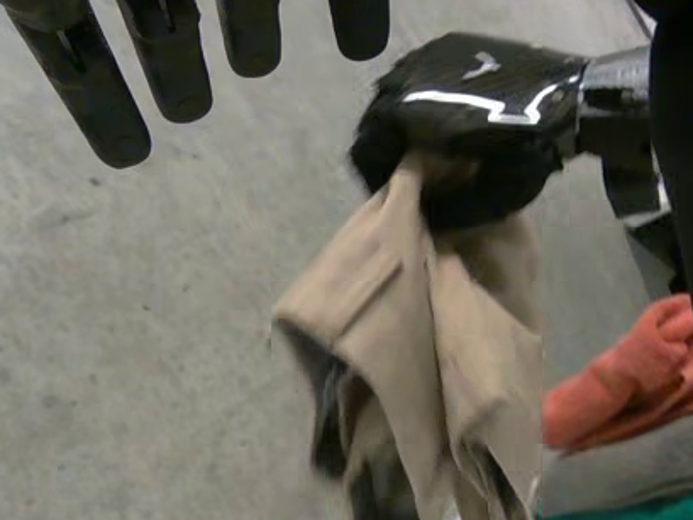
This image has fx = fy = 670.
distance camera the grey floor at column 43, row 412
approximately 61.7 cm
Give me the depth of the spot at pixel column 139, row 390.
approximately 68.5 cm
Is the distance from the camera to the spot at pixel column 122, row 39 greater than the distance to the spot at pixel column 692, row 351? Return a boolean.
true
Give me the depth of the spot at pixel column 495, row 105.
approximately 32.2 cm
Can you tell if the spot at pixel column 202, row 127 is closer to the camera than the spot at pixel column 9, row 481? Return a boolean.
false
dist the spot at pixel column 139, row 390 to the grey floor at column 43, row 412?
approximately 9.6 cm
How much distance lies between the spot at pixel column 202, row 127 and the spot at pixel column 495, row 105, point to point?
approximately 63.0 cm
